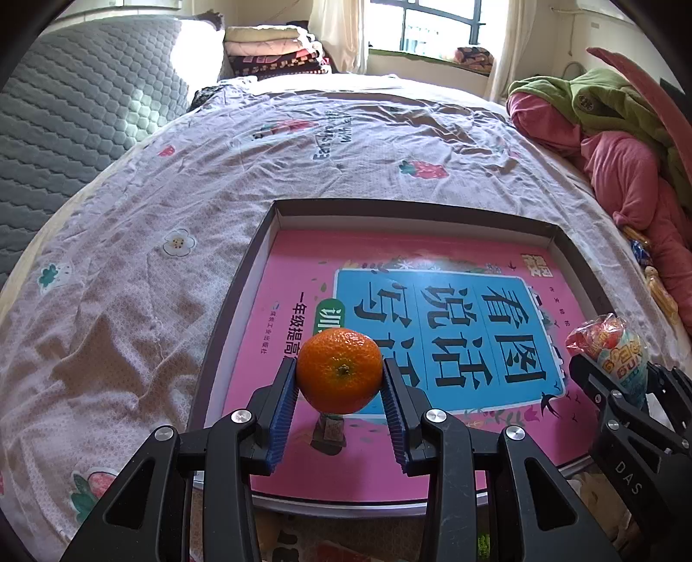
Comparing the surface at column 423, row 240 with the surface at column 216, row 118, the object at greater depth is the surface at column 216, row 118.
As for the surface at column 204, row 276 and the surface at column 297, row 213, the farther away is the surface at column 297, row 213.
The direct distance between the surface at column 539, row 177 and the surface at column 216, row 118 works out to 70.6 cm.
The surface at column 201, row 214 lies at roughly 24.4 cm from the camera.
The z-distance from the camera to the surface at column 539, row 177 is 36.0 cm.
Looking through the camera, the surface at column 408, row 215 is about 22.9 cm away.
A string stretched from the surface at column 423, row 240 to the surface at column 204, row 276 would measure 19.3 cm.
